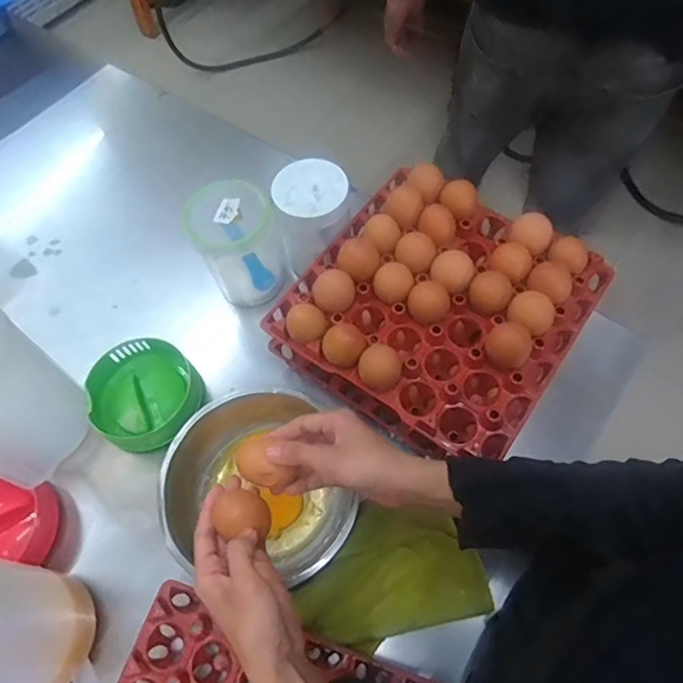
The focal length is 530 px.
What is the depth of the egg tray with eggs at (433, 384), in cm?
60.0
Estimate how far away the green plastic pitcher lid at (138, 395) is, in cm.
63.9
